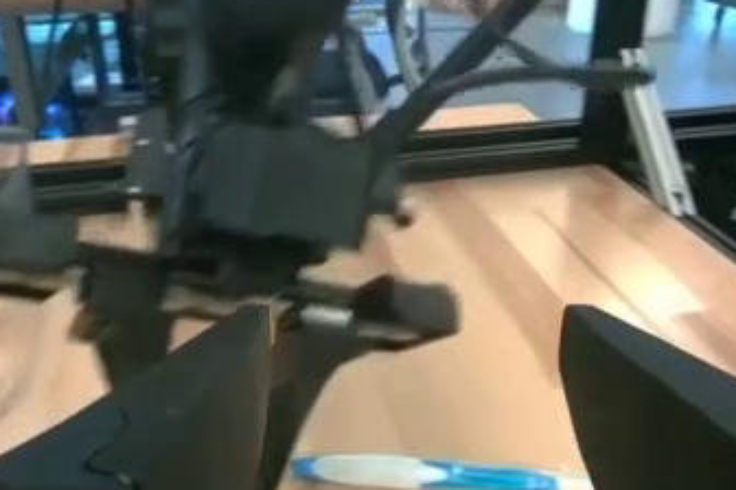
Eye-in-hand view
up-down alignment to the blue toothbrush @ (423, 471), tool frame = 0.163 metres down.
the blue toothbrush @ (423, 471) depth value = 0.318 metres.
